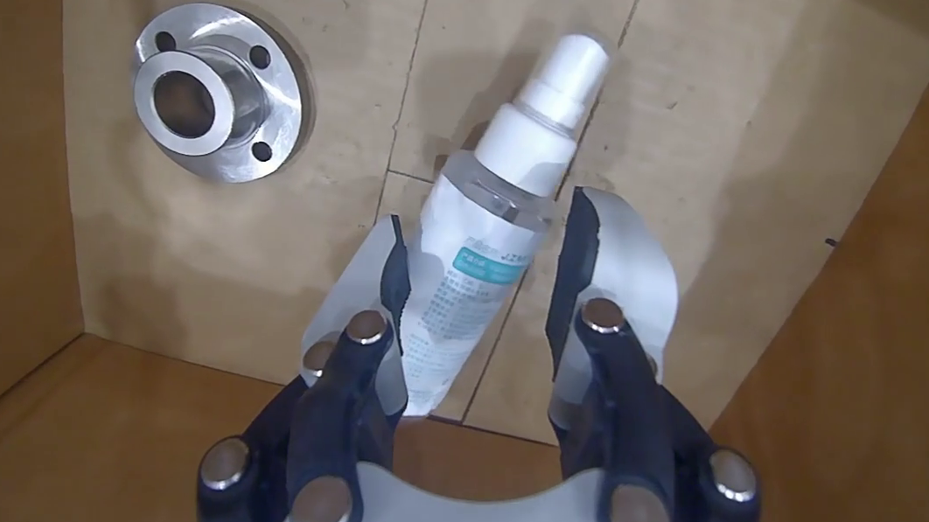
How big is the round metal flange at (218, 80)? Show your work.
Real size ≈ 5.7 cm
Edge pixels: (207, 178), (227, 7)
Size in pixels = √((227 − 207)² + (178 − 7)²) = 172 px
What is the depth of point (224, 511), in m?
0.062
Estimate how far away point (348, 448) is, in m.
0.066
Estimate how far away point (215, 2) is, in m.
0.129
